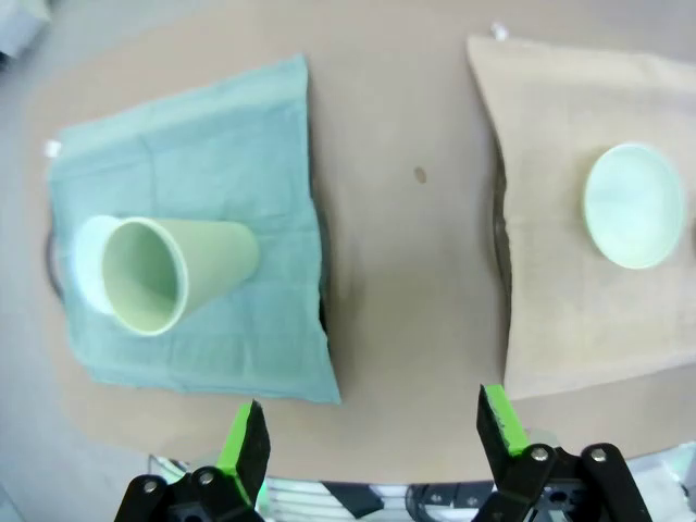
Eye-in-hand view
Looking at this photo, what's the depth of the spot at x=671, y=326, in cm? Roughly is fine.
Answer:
That's 32 cm.
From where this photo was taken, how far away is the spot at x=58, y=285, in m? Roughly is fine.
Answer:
Approximately 0.42 m.
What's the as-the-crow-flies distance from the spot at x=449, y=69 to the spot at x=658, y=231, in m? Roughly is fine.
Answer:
About 0.27 m, straight-line.
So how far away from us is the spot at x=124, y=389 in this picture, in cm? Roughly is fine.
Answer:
Close to 44 cm.
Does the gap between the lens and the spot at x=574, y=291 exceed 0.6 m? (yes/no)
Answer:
no
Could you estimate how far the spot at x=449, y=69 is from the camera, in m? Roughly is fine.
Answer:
Estimated at 0.36 m.
